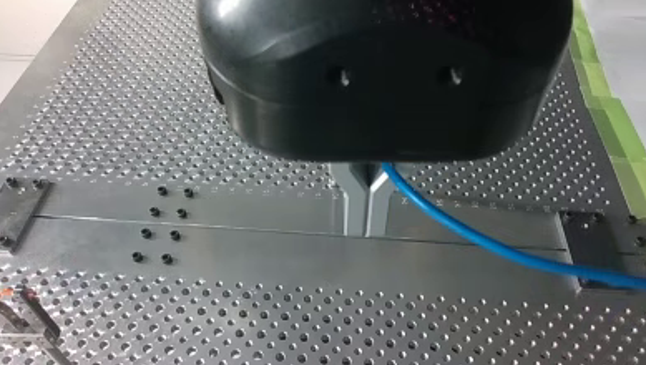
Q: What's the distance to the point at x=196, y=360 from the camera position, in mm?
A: 446 mm
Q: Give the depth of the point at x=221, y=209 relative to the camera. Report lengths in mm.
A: 563 mm
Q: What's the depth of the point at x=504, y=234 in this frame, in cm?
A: 54.3 cm
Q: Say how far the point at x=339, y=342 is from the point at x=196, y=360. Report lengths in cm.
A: 12.9 cm
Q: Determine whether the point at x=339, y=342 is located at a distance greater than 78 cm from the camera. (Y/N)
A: N
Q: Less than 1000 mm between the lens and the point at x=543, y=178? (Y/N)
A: Y
